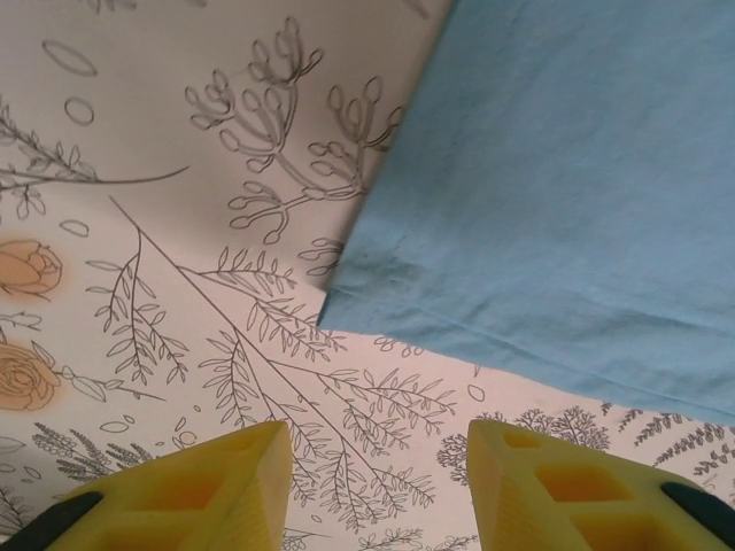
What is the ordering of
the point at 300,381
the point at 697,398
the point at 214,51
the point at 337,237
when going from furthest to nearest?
1. the point at 697,398
2. the point at 300,381
3. the point at 337,237
4. the point at 214,51

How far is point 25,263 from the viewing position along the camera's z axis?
121mm

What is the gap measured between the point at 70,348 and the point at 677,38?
0.616ft

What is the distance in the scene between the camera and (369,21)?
10.3 centimetres

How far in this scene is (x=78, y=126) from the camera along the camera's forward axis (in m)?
0.107

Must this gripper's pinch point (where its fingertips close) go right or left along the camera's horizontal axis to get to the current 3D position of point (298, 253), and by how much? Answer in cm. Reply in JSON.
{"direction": "left", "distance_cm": 2.3}

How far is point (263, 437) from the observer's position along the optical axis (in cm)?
8.1

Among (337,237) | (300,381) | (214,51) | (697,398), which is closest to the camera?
(214,51)

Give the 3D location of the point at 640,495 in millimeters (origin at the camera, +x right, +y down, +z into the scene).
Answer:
(37, 30, 60)

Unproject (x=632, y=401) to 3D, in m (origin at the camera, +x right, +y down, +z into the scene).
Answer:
(0.098, 0.047, 0.166)

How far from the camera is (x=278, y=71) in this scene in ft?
0.349

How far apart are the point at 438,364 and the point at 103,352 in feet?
0.345

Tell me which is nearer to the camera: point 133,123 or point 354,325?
point 133,123

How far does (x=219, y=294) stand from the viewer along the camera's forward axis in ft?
0.428

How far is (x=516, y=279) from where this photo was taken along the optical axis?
138 mm

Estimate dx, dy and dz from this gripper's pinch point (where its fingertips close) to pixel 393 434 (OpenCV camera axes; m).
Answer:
(0.006, 0.023, 0.068)

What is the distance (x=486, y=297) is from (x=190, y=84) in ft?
0.331

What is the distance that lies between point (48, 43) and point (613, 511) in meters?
0.139

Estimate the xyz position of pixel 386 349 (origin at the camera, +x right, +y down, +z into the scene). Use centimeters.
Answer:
(0.5, 2.4, 14.5)

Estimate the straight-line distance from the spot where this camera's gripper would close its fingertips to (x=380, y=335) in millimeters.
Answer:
51

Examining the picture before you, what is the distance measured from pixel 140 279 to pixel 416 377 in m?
0.091

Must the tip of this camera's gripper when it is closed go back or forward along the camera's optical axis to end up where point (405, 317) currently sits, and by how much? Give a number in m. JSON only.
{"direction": "forward", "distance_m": 0.046}

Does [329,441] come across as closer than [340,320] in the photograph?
No

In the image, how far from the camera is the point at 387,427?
16.0cm

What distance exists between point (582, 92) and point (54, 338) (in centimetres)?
16.4

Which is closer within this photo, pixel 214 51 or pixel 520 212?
pixel 214 51

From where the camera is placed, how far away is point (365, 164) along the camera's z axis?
118mm
